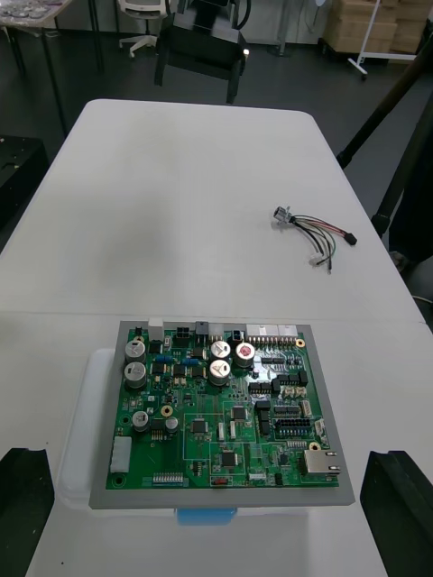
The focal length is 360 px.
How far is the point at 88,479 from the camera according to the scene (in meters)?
0.28

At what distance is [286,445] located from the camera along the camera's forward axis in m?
0.28

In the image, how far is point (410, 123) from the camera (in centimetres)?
313.7

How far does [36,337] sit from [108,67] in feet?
12.62

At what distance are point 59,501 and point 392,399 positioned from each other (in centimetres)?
42.3

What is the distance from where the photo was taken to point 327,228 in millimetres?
733

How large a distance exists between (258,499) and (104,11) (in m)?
5.09

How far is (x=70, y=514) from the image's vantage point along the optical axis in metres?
0.36

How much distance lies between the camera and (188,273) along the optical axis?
0.61 metres

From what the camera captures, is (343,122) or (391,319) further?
(343,122)

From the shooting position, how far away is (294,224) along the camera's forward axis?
73.1 cm

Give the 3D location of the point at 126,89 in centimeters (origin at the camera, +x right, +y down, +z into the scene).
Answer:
(-75.2, -177.6, 312.1)

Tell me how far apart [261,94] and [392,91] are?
2.58 m

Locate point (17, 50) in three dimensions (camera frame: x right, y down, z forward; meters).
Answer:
(-1.802, -2.229, 3.260)

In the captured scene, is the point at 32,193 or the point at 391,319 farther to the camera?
the point at 32,193

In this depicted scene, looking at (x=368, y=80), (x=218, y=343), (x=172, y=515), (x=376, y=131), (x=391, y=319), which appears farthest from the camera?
(x=368, y=80)

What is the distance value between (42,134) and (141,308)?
244.7 centimetres

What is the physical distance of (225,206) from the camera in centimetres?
75.7

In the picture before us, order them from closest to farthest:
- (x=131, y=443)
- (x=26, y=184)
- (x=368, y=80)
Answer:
1. (x=131, y=443)
2. (x=26, y=184)
3. (x=368, y=80)

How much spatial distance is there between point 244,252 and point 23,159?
1.73 metres

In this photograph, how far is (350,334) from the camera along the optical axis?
0.54 metres

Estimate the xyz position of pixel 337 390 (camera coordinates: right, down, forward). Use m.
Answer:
(0.169, 0.136, 0.473)
